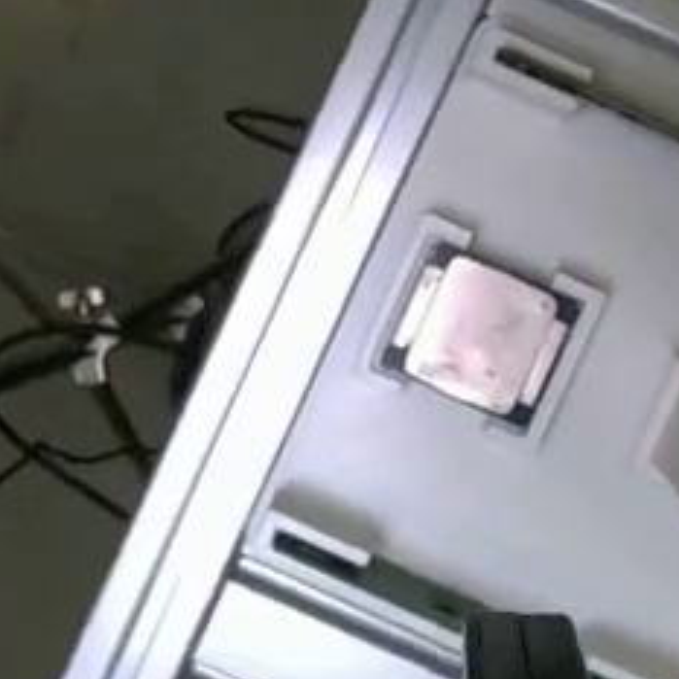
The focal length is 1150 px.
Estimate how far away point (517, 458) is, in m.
0.377
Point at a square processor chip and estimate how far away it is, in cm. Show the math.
Pixel: (479, 333)
Endpoints: (408, 301), (552, 365)
Span in pixels = sqrt((552 - 408)^2 + (365 - 301)^2) = 158 px
Actual span ≈ 5.0 cm
Distance = focal length * actual span / span in pixels = 1150 * 5.0 / 158 = 36.4 cm
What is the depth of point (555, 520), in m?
0.377
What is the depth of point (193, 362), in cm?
113.6
